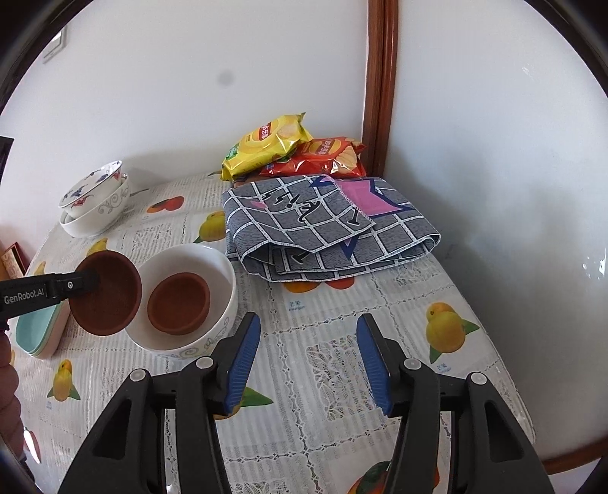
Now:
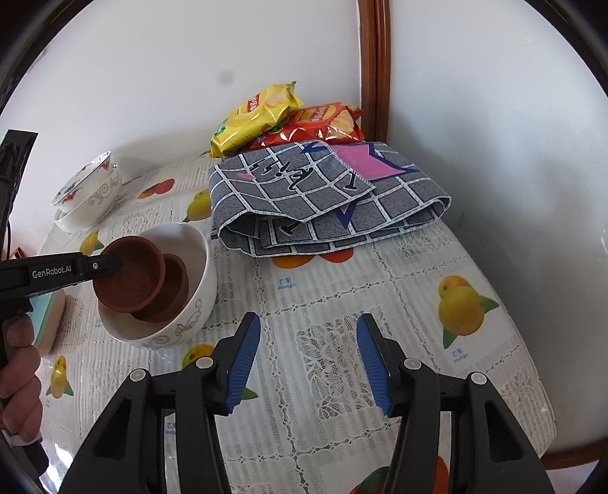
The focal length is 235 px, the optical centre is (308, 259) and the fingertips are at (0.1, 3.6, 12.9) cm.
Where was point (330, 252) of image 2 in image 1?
[335, 279]
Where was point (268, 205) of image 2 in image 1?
[283, 236]
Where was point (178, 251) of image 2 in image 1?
[199, 271]
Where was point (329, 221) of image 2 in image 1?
[334, 253]
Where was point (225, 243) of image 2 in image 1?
[246, 268]
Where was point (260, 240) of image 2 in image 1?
[275, 266]
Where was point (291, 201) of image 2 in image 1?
[301, 232]
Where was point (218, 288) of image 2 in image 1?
[237, 307]
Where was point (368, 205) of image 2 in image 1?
[368, 239]
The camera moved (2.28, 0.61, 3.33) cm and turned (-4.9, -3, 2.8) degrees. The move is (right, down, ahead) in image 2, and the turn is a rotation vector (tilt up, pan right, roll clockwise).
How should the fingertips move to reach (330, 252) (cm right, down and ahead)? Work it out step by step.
Same point in image 1: (335, 279)
Lens distortion: small
Corrected for the turn = (335, 279) rotated by (4.9, 3, -2.8) degrees = (348, 257)
Parallax in x = 348 - 330 = 18 px
Pixels from centre = 348 - 308 = 40 px
Depth = (focal length * move right - pixels from centre * move ahead) / parallax = (235 * 2.28 - 40 * 3.33) / 18 = (535.8 - 133.2) / 18 = 402.6 / 18 = 22.4 cm
Right of the camera = (x - centre x) * depth / focal length = (330 - 308) * 22.4 / 235 = 2.1 cm
Down from the camera = (y - centre y) * depth / focal length = (252 - 259) * 22.4 / 235 = -0.7 cm
Offset = (right, down, depth) - fingertips = (2.1, -0.7, 22.4) - (0.1, 3.6, 12.9) = (2.0, -4.3, 9.5) cm
Between the fingers? no
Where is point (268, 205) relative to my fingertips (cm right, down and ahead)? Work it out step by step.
Same point in image 1: (283, 236)
Lens distortion: small
Corrected for the turn = (283, 236) rotated by (4.9, 3, -2.8) degrees = (294, 217)
Parallax in x = 294 - 268 = 26 px
Pixels from centre = 294 - 308 = -14 px
Depth = (focal length * move right - pixels from centre * move ahead) / parallax = (235 * 2.28 - (-14) * 3.33) / 26 = (535.8 - (-46.62)) / 26 = 582.42 / 26 = 22.4 cm
Right of the camera ~ -4.0 cm
Down from the camera ~ -5.2 cm
Offset = (right, down, depth) - fingertips = (-4.0, -5.2, 22.4) - (0.1, 3.6, 12.9) = (-4.1, -8.8, 9.5) cm
Between the fingers? no
